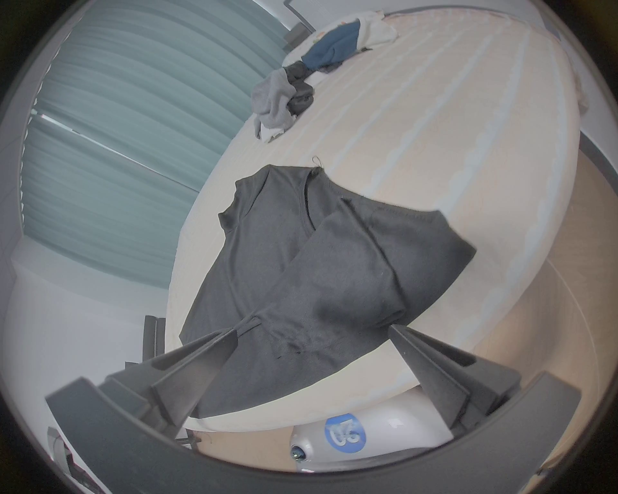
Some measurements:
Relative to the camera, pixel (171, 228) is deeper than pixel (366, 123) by 130 cm.
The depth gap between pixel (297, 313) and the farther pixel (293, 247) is 5 cm.
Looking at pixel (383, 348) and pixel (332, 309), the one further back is pixel (332, 309).
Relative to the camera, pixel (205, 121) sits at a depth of 103 cm.
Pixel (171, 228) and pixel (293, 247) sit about 198 cm from each other.
